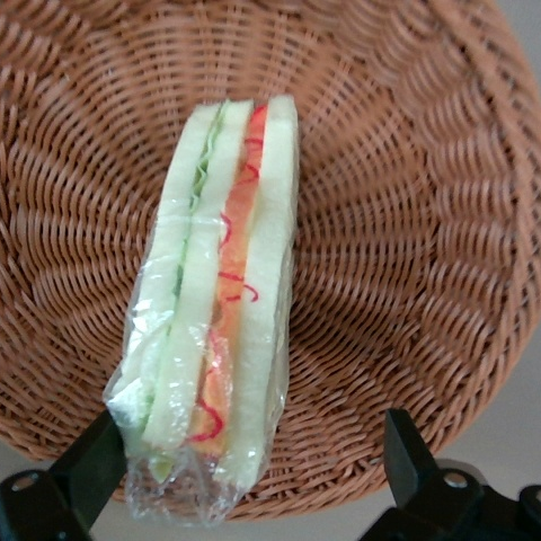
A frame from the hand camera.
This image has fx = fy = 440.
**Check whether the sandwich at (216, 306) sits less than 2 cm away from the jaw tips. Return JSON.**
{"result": false}

